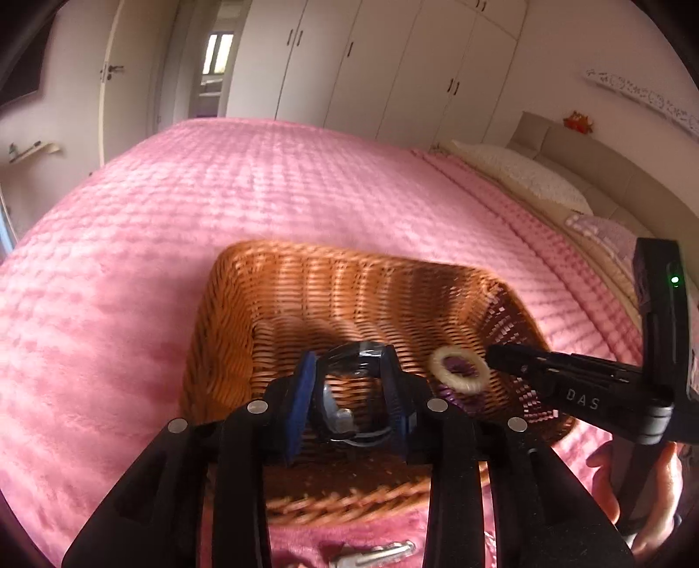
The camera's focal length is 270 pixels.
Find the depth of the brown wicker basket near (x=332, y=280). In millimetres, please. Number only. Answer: 229
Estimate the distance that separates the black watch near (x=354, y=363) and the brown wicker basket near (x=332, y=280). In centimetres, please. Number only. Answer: 9.6
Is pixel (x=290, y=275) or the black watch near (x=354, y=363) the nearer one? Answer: black watch near (x=354, y=363)
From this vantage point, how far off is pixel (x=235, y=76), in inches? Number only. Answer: 48.9
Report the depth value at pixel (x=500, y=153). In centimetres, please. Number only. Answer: 107.8
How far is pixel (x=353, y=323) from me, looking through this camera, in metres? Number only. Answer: 0.241
